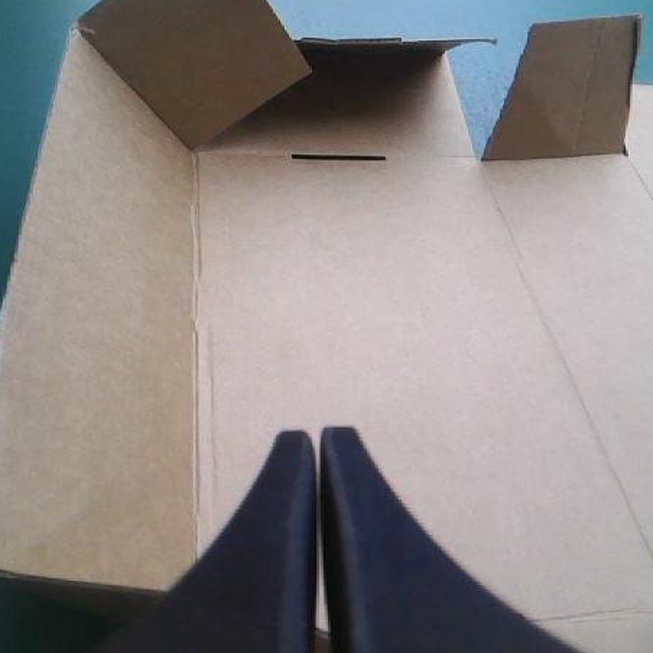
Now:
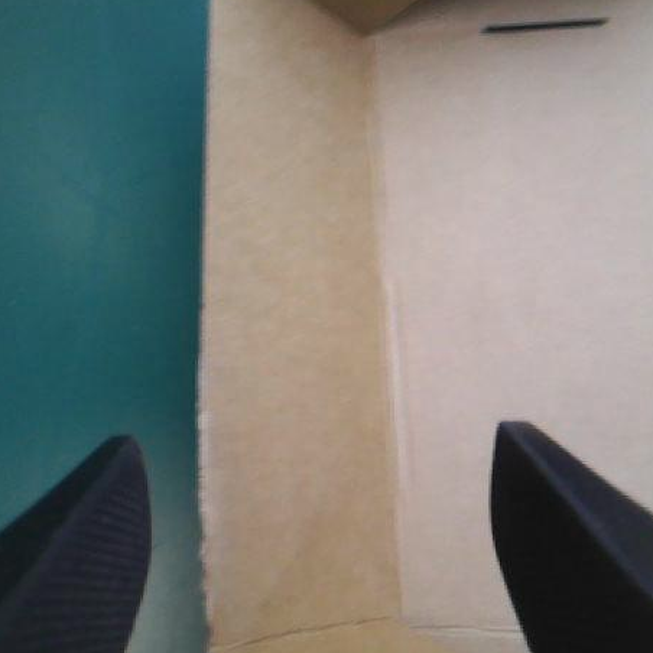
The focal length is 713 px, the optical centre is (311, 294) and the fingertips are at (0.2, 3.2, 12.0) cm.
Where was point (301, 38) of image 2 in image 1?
[137, 123]
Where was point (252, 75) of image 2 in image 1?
[90, 124]
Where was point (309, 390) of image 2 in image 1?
[114, 375]
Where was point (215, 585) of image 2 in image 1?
out of view
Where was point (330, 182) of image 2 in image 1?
[152, 229]
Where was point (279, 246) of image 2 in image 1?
[98, 250]
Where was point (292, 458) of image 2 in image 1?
[89, 424]
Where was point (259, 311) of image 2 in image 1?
[71, 290]
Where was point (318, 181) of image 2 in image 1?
[141, 223]
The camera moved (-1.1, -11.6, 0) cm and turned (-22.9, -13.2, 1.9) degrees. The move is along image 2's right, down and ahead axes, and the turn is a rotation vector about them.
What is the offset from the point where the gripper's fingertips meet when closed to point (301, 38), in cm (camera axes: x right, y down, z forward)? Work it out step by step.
Same point in image 1: (137, 123)
Lens distortion: small
Without the rotation = (137, 123) rotated by (22.9, 13.2, -1.9) degrees = (278, -215)
Disparity in y = -215 - 38 = -253 px
Pixels from centre = -215 - 294 = -509 px
Depth = (focal length * move down - pixels from centre * move ahead) / disparity = (713 * (-11.6) - (-509) * 0) / (-253) = (-8270.8 - 0) / (-253) = -8270.8 / (-253) = 32.7 cm
Right of the camera = (x - centre x) * depth / focal length = (301 - 311) * 32.7 / 713 = -0.5 cm
Down from the camera = (y - centre y) * depth / focal length = (38 - 294) * 32.7 / 713 = -11.7 cm
Offset = (right, down, depth) - fingertips = (-0.5, -11.7, 32.7) - (0.2, 3.2, 12.0) = (-0.7, -14.9, 20.7) cm
Between the fingers? no
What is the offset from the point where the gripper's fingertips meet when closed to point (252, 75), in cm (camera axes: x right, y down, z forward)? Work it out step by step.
Same point in image 1: (90, 124)
Lens distortion: small
Without the rotation = (90, 124) rotated by (22.9, 13.2, -1.9) degrees = (226, -205)
Disparity in y = -205 - 75 = -280 px
Pixels from centre = -205 - 294 = -499 px
Depth = (focal length * move down - pixels from centre * move ahead) / disparity = (713 * (-11.6) - (-499) * 0) / (-280) = (-8270.8 - 0) / (-280) = -8270.8 / (-280) = 29.5 cm
Right of the camera = (x - centre x) * depth / focal length = (252 - 311) * 29.5 / 713 = -2.4 cm
Down from the camera = (y - centre y) * depth / focal length = (75 - 294) * 29.5 / 713 = -9.1 cm
Offset = (right, down, depth) - fingertips = (-2.4, -9.1, 29.5) - (0.2, 3.2, 12.0) = (-2.6, -12.3, 17.5) cm
Between the fingers? no
